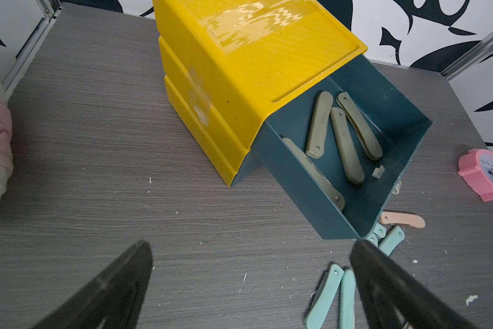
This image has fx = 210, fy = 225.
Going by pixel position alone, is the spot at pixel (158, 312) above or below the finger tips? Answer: In the photo, the spot at pixel (158, 312) is below the finger tips.
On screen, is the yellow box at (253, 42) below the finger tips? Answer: No.
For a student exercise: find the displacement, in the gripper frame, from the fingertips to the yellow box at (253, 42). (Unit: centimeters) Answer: In the end effector's own frame, reaching the yellow box takes a move of 0.6 cm right, 6.6 cm up and 17.4 cm forward.
